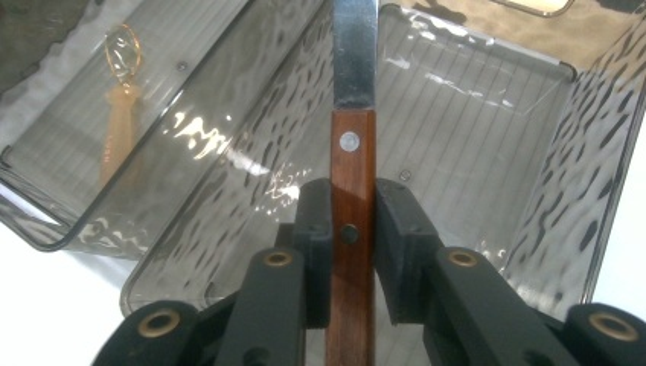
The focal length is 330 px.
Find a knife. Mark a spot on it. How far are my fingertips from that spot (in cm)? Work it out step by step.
Where the fingertips would meet: at (348, 202), depth ≈ 11.2 cm
Knife: at (351, 330), depth ≈ 8.3 cm
Ahead = object depth − fingertip depth = 8.3 − 11.2 = -2.9 cm
Right of the fingertips ≈ -0.2 cm
Down from the fingertips ≈ 3.1 cm
Straight-line distance = √(ahead² + right² + down²) = √((-2.9)² + (-0.2)² + 3.1²) = 4.2 cm
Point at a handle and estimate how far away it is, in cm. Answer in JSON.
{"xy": [124, 95], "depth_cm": 23.5}
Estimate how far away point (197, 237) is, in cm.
15.6
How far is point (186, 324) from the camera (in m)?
0.057
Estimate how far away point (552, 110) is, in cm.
22.2
